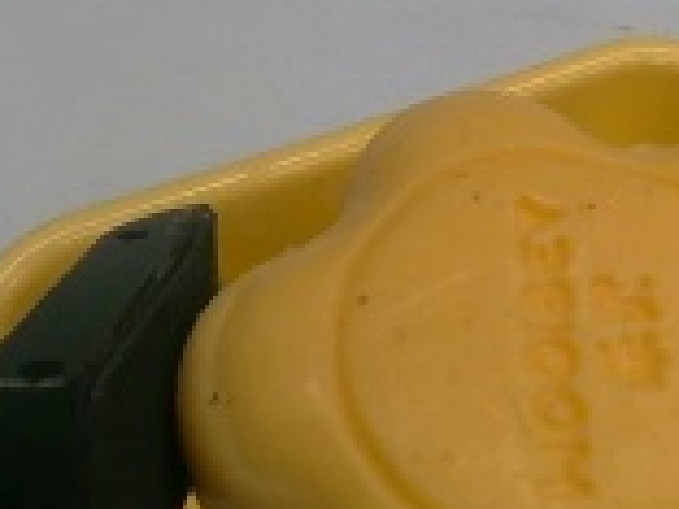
Input: I'd like the distance from the camera to pixel column 145, row 363. Use cm. Answer in JSON.
Output: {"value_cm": 7.6}
Input: Report the depth difference of pixel column 189, row 67 with respect to pixel column 524, row 358. Use cm. Answer in JSON.
Output: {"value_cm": 12.3}
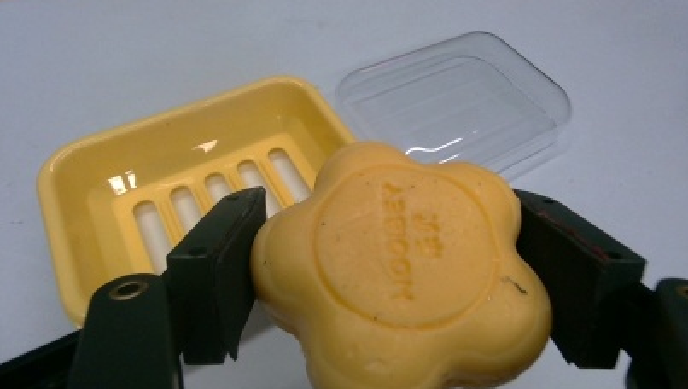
Input: I'd like the distance from the camera to pixel column 477, row 67. Use cm. Answer in JSON.
Output: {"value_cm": 26.4}
Input: Report the depth difference of pixel column 613, row 99 with respect to pixel column 439, row 157. Use cm. Answer in JSON.
Output: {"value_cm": 4.0}
